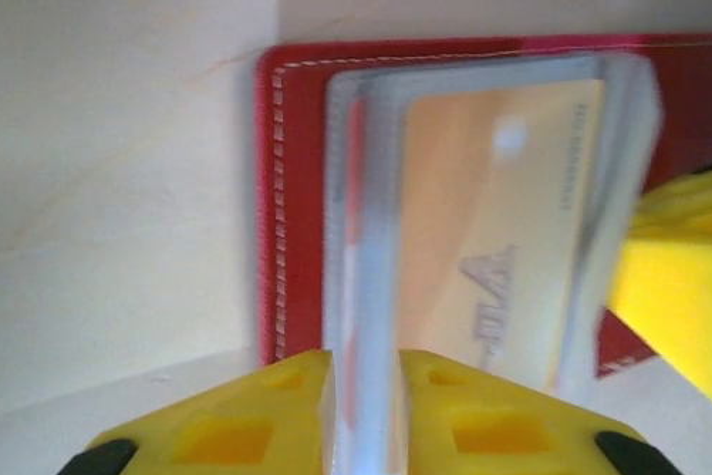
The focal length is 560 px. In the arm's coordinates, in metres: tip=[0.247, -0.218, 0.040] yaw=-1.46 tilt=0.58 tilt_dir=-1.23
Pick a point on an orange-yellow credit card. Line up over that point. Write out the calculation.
Orange-yellow credit card: pixel (498, 242)
Going straight down, the gripper lands at: (313, 325)
Error right in the image ≈ 0.040 m
Error up in the image ≈ 0.010 m
Image right, in the arm's axes = (cos(yaw), sin(yaw)) = (cos(-1.46), sin(-1.46)) = (0.111, -0.994)
Image up, in the arm's axes = (-sin(yaw), cos(yaw)) = (0.994, 0.111)
Move = error right × image right + error up × image up = 0.040 × (0.111, -0.994) + 0.010 × (0.994, 0.111) = (0.014, -0.039) m
Target = tip + move = (0.247, -0.218) + (0.014, -0.039) = (0.261, -0.257) m
Length of the move = √(0.014² + (-0.039)²) = 0.041 m
Lined up to begin with (within 0.02 m)? 0.041 ≥ 0.02, so no
